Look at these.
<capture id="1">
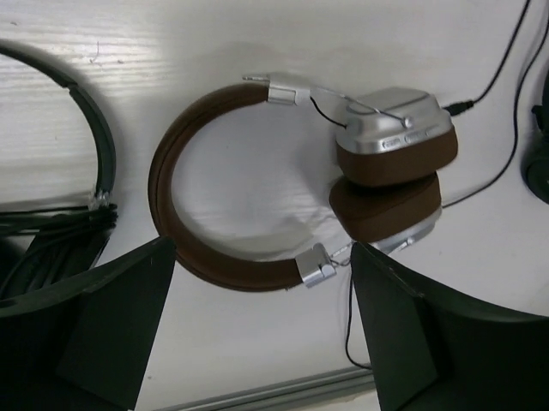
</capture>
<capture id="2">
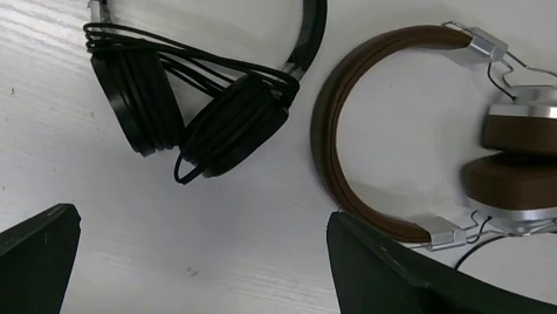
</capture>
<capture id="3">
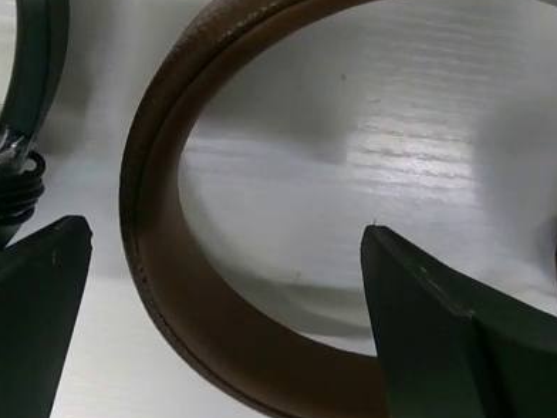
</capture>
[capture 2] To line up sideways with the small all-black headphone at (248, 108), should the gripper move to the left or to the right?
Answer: Right.
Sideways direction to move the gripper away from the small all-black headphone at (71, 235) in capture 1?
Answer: Right.
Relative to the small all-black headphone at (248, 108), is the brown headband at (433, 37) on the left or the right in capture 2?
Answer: Right.
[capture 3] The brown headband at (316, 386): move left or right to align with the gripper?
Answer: Left.
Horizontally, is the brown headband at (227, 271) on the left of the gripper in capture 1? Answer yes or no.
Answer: Yes.
